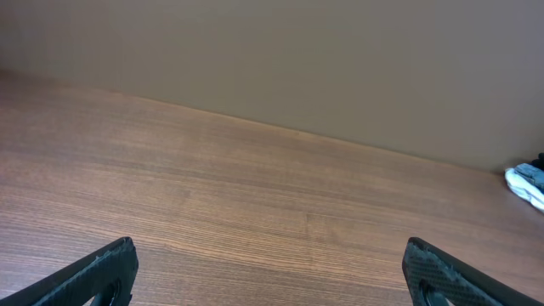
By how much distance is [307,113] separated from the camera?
0.611m

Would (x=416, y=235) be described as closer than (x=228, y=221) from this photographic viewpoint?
No

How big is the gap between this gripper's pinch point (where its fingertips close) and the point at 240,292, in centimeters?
20.0

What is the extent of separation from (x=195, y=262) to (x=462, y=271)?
0.263m

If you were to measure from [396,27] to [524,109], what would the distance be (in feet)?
1.182

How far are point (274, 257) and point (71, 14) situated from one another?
1.864 ft

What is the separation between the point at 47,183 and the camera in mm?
329

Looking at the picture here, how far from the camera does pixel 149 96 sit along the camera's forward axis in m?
0.594

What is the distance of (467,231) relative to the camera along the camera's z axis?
43.9 centimetres

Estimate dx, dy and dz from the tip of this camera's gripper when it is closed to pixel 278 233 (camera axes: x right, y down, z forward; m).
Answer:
(0.008, 0.066, 0.250)

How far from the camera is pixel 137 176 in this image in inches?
14.82

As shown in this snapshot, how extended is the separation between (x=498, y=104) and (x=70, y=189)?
79.8 cm

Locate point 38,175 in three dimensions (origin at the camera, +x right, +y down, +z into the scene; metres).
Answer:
(-0.288, 0.027, 0.336)

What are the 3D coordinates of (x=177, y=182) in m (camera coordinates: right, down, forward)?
(-0.133, 0.040, 0.385)

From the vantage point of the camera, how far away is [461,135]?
2.087 feet

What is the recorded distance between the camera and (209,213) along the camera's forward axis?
13.66 inches

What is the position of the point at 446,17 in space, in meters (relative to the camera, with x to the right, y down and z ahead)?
(0.322, -0.252, 0.504)

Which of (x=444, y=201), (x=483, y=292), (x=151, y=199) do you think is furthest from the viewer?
(x=444, y=201)

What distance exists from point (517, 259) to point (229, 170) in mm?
455

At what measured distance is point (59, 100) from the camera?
50.9 cm

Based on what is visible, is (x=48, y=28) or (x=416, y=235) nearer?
(x=416, y=235)

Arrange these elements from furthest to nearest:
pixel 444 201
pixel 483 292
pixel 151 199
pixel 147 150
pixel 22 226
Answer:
pixel 444 201
pixel 147 150
pixel 151 199
pixel 22 226
pixel 483 292

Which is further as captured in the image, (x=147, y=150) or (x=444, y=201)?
(x=444, y=201)

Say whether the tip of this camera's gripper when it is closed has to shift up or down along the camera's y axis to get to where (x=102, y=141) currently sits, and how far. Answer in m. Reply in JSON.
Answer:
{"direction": "up", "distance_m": 0.053}

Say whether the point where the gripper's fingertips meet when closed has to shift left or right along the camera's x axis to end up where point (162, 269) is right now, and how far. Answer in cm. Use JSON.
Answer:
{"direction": "left", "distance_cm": 10.6}

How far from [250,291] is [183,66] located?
455 millimetres

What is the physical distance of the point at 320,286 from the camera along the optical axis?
0.292 m
